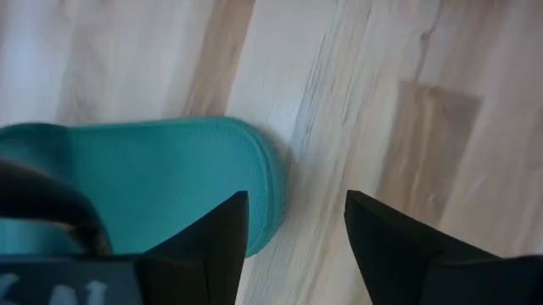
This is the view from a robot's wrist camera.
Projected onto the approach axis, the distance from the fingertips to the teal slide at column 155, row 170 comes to 6.4 cm.
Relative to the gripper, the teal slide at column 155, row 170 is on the left.
